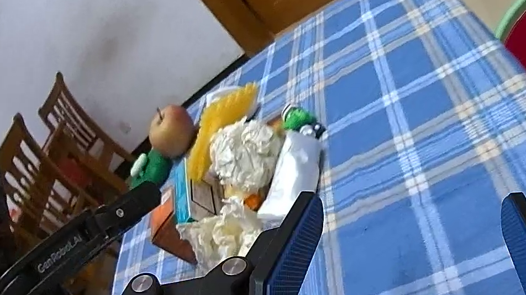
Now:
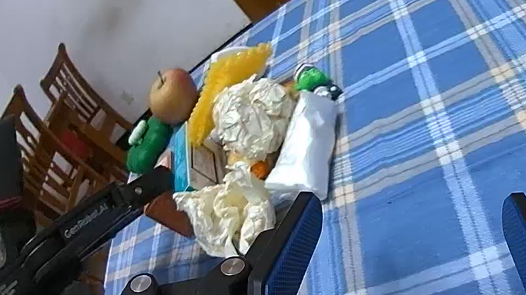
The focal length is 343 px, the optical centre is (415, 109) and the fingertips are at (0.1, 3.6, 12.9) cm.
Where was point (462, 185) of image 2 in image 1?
[427, 213]
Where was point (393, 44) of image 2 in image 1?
[370, 84]
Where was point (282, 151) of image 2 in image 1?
[271, 186]
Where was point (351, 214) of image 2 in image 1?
[333, 240]
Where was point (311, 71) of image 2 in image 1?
[296, 112]
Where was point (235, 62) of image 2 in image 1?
[226, 104]
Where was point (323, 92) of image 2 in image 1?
[308, 130]
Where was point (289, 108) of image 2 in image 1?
[277, 147]
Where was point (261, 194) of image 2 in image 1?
[254, 224]
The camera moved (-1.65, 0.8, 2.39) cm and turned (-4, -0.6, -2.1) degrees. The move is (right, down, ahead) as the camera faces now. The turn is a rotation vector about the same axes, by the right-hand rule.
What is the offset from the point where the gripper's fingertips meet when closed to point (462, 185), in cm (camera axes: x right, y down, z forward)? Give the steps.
In image 1: (427, 213)
Lens distortion: small
Corrected for the turn = (427, 213) rotated by (4, 0.6, 2.1) degrees = (427, 188)
Shift in x = 427 - 462 = -35 px
Pixels from centre = 427 - 415 = 12 px
Depth = (focal length * move right - pixels from centre * move ahead) / shift = (343 * (-1.65) - 12 * 2.39) / (-35) = (-565.95 - 28.68) / (-35) = -594.63 / (-35) = 17.0 cm
Right of the camera ≈ 2.4 cm
Down from the camera ≈ 3.9 cm
From the fingertips = (right, down, depth) - fingertips = (2.4, 3.9, 17.0) - (0.1, 3.6, 12.9) = (2.3, 0.3, 4.1) cm
Between the fingers? no
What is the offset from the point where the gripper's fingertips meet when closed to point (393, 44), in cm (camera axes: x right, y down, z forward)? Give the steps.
In image 1: (370, 84)
Lens distortion: small
Corrected for the turn = (370, 84) rotated by (4, 0.6, 2.1) degrees = (375, 58)
Shift in x = 375 - 393 = -18 px
Pixels from centre = 375 - 415 = -40 px
Depth = (focal length * move right - pixels from centre * move ahead) / shift = (343 * (-1.65) - (-40) * 2.39) / (-18) = (-565.95 - (-95.6)) / (-18) = -470.35 / (-18) = 26.1 cm
Right of the camera = (x - centre x) * depth / focal length = (393 - 415) * 26.1 / 343 = -1.7 cm
Down from the camera = (y - centre y) * depth / focal length = (44 - 109) * 26.1 / 343 = -4.9 cm
From the fingertips = (right, down, depth) - fingertips = (-1.7, -4.9, 26.1) - (0.1, 3.6, 12.9) = (-1.8, -8.5, 13.2) cm
Between the fingers? no
